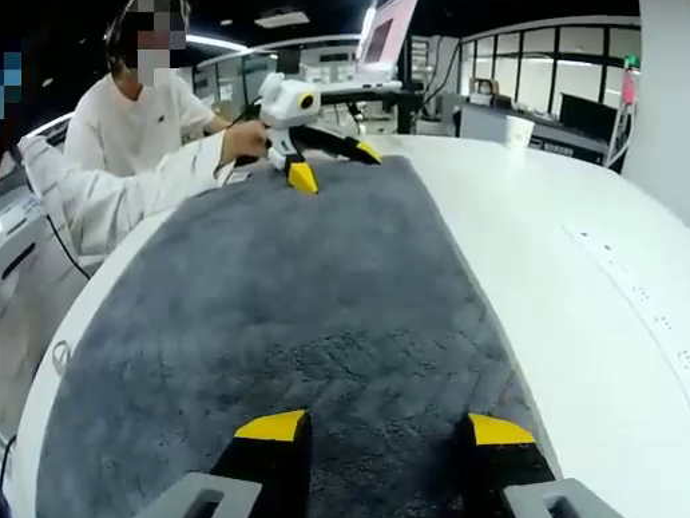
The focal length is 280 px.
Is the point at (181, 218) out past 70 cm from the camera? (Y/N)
N
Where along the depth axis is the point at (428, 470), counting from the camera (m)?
approx. 0.089 m
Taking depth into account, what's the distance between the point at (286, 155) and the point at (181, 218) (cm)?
approx. 15.5 cm
